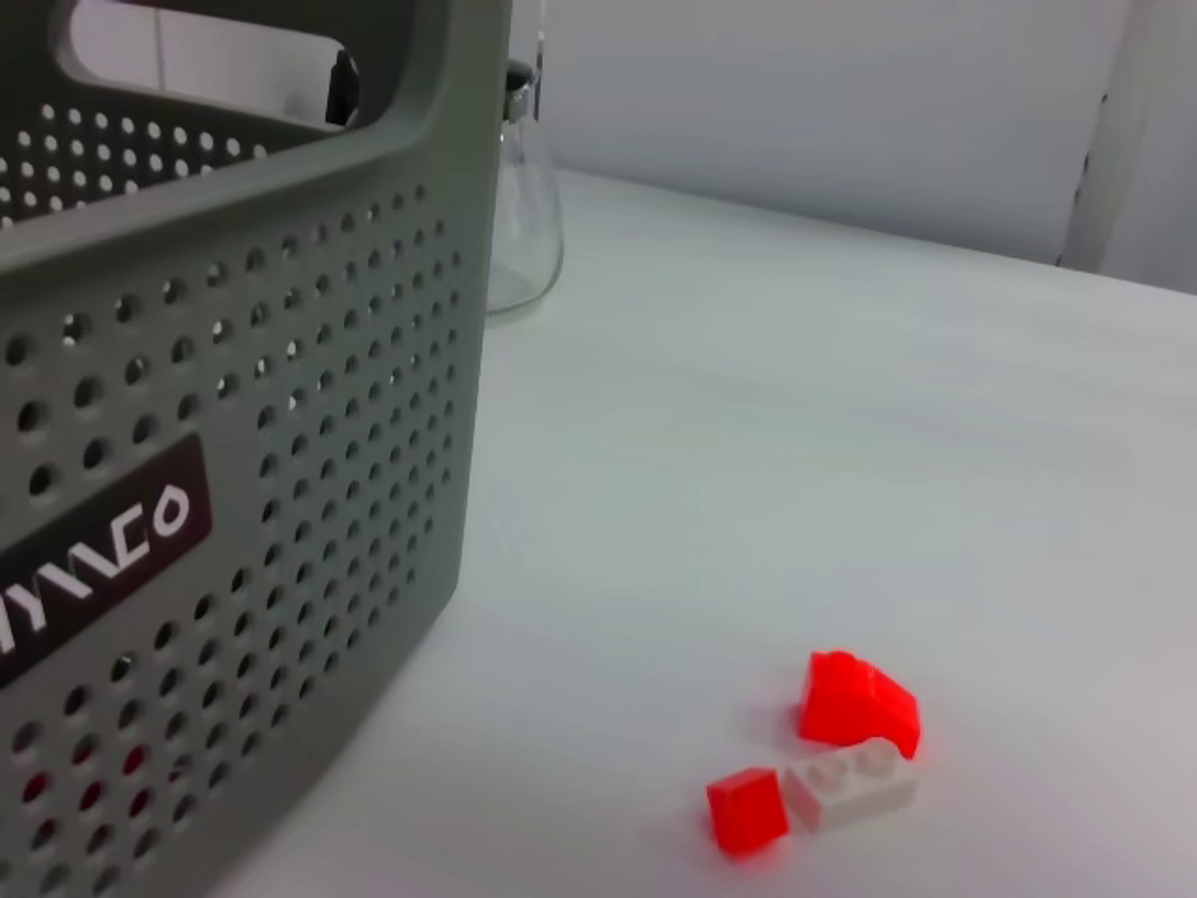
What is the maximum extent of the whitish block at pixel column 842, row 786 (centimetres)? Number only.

3.5

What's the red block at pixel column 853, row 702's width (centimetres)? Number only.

2.2

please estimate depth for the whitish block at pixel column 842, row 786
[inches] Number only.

11.4

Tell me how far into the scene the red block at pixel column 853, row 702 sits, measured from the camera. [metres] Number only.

0.313

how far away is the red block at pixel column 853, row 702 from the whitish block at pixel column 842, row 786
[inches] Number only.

1.2

